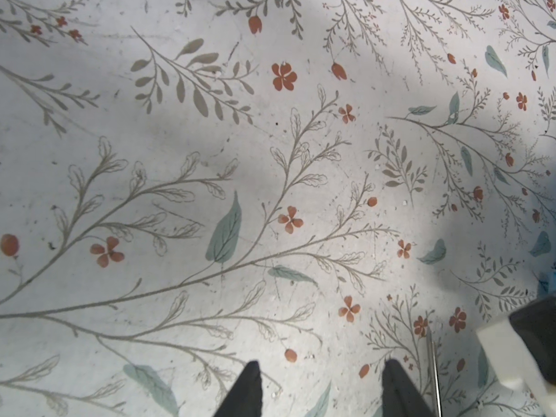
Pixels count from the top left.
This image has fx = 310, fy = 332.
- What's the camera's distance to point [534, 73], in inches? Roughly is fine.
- Measured from the camera, point [534, 73] is 10 in away.
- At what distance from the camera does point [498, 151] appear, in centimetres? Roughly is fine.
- In this image, the depth of point [498, 151] is roughly 24 cm.
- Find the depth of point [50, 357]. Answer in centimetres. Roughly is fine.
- The distance from the camera to point [50, 357] is 14 cm.
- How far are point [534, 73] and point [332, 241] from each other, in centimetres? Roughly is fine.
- The 3D distance between point [534, 73] and point [332, 241] comes to 28 cm.
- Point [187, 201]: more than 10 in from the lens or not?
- No.
